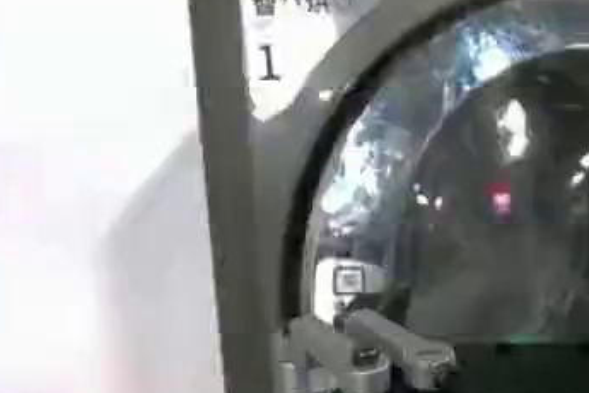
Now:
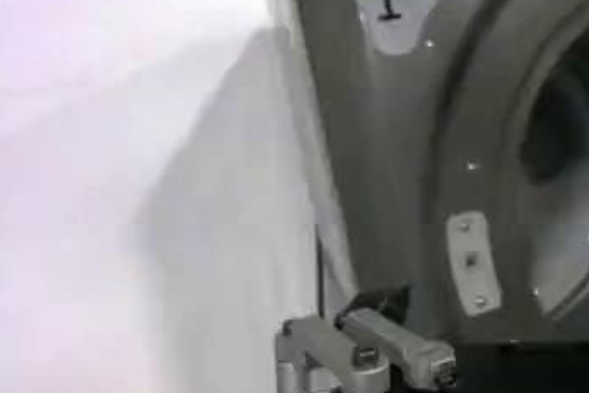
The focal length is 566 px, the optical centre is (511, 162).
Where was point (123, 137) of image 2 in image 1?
[107, 161]
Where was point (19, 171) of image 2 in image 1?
[6, 185]
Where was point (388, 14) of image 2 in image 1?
[268, 76]
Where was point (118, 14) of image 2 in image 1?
[118, 49]
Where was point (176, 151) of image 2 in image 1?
[154, 178]
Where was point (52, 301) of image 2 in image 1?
[17, 310]
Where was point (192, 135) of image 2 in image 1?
[171, 164]
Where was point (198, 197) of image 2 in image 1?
[170, 223]
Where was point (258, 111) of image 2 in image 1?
hidden
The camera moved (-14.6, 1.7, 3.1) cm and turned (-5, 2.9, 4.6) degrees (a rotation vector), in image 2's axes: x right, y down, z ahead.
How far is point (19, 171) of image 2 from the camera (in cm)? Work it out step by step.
Match in image 1: (6, 185)
Lens distortion: too large to triangulate
Depth by eye ≈ 101.2 cm
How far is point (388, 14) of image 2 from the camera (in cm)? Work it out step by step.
Match in image 1: (268, 76)
Lens distortion: small
Corrected for the turn = (268, 76) rotated by (5, -2.9, -4.6) degrees = (221, 44)
Parallax in x = 221 - 388 = -167 px
Pixels from centre = 221 - 511 = -290 px
Depth = (focal length × move right - pixels from centre × move ahead) / parallax = (566 × (-14.6) - (-290) × 3.1) / (-167) = (-8263.6 - (-899)) / (-167) = -7364.6 / (-167) = 44.1 cm
